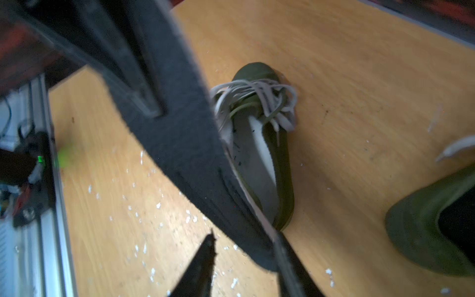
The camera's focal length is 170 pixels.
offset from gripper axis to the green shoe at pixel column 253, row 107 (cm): right by 1.7, up by 3.3
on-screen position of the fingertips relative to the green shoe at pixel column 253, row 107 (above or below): below
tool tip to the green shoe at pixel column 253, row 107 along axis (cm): 15.8
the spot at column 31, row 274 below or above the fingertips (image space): below
